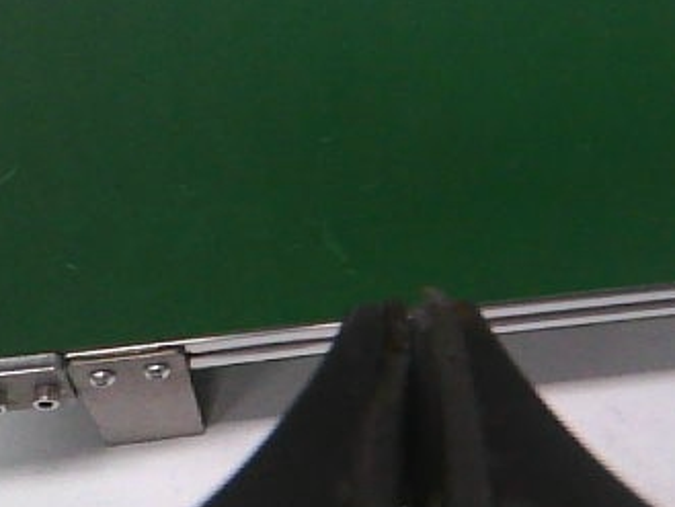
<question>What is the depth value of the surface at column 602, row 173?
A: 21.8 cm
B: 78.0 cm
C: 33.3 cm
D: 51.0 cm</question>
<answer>C</answer>
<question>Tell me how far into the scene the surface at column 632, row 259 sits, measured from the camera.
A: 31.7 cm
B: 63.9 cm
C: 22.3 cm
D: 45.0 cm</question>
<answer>A</answer>
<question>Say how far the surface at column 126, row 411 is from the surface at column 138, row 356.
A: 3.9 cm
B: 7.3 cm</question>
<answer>A</answer>
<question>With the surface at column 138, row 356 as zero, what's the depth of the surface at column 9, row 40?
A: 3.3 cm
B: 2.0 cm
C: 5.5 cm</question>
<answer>C</answer>
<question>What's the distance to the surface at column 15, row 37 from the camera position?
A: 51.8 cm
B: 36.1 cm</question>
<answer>B</answer>
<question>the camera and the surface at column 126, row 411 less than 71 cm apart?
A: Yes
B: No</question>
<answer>A</answer>
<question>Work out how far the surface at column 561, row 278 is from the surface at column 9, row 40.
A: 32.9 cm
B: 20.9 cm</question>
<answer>B</answer>
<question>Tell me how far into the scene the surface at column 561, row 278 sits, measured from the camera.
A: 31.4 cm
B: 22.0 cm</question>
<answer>A</answer>
